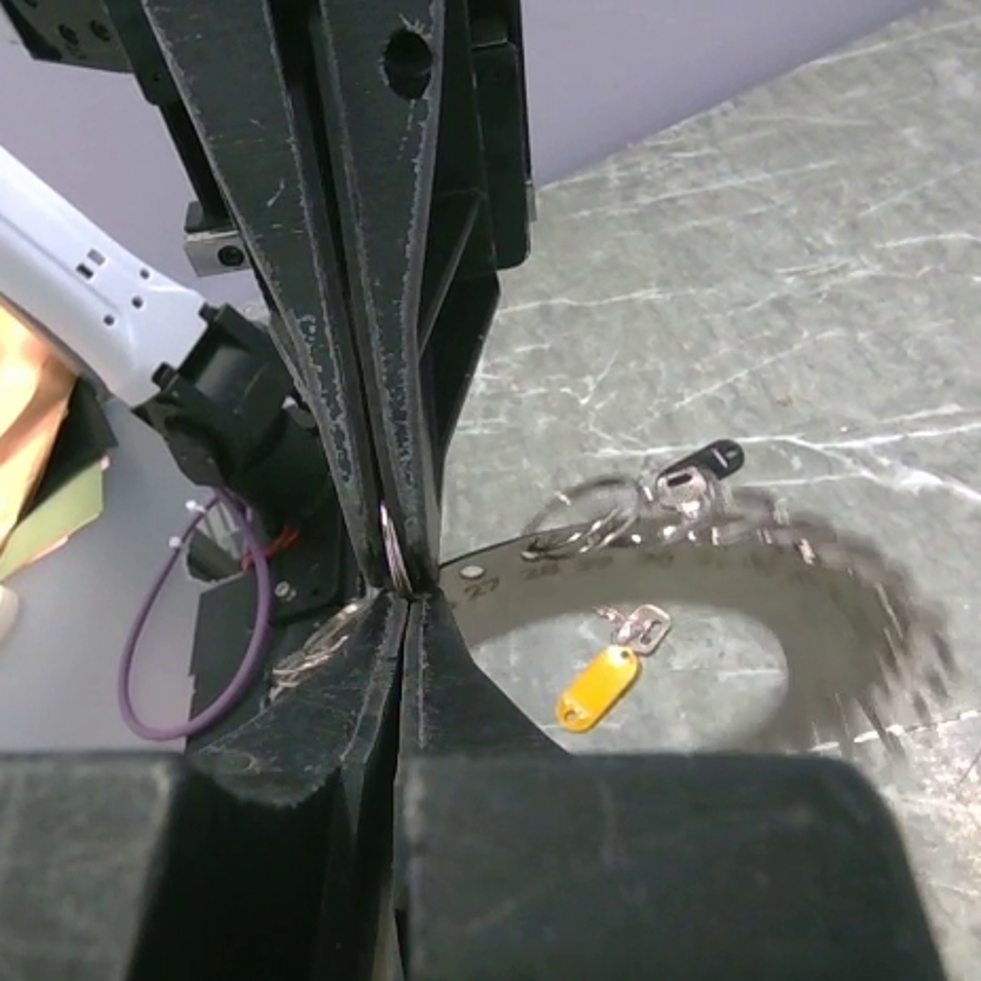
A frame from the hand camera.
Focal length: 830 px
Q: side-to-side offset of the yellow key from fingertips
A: About 3.5 inches right.
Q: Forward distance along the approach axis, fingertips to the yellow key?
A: 4.3 inches or so.
